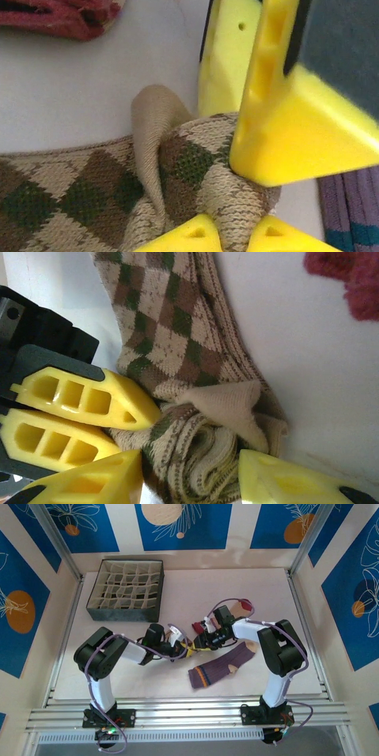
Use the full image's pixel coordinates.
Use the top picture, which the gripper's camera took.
the checkered sock located at column 57, row 206 left/right of gripper: left
the checkered sock located at column 57, row 206 distance to camera: 9.3cm
